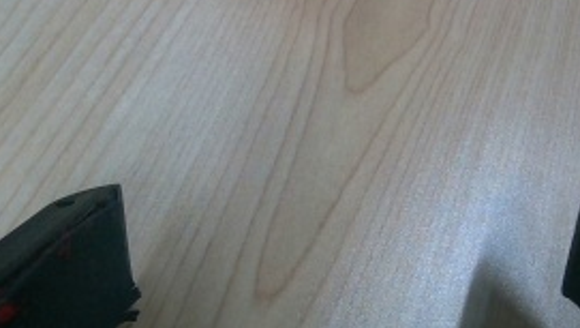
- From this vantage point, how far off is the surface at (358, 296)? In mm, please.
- About 101 mm.
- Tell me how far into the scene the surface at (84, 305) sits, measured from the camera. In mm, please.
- About 72 mm.
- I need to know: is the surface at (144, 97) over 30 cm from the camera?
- No.
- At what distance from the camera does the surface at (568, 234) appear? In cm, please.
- About 11 cm.
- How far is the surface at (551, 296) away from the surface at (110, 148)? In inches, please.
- About 4 in apart.
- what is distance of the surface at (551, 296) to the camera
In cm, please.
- 10 cm or so.
